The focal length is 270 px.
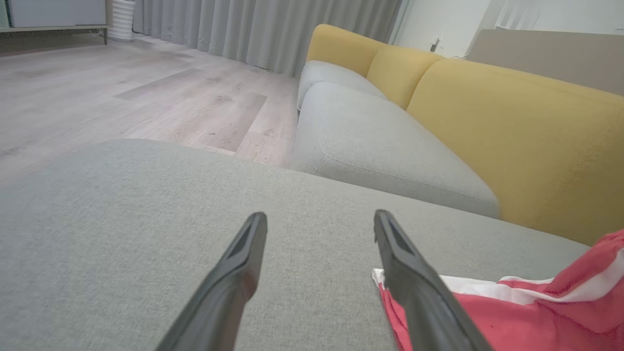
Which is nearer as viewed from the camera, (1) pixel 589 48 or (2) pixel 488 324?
(2) pixel 488 324

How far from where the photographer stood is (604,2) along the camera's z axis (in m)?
1.169

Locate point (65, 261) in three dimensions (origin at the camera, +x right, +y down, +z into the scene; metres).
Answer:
(-0.196, 0.068, 0.208)

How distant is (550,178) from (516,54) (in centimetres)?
95.5

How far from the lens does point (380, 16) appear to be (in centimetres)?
336.4

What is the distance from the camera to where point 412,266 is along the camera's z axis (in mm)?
75

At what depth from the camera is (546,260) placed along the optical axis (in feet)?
1.294

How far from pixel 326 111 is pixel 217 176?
2.181 feet

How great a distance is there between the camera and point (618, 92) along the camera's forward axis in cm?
80.3

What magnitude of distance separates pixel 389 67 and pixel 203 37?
2426mm

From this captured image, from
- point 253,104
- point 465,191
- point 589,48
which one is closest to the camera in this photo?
point 465,191

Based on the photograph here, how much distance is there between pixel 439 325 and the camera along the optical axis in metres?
0.059

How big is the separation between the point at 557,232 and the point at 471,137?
0.440 m

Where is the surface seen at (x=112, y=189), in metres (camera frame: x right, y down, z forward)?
(-0.219, 0.016, 0.298)

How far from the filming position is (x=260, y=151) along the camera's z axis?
1.373m

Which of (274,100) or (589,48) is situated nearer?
(589,48)

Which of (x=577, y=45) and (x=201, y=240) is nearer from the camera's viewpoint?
(x=201, y=240)

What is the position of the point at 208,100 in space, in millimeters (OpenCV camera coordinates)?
(-682, -492, 1839)

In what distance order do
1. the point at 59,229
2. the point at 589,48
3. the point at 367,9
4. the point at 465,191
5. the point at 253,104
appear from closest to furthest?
the point at 59,229 → the point at 465,191 → the point at 589,48 → the point at 253,104 → the point at 367,9

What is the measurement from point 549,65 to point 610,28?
0.380 metres

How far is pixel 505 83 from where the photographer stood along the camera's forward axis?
931mm

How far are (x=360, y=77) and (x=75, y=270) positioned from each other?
2.391m

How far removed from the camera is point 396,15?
132.23 inches
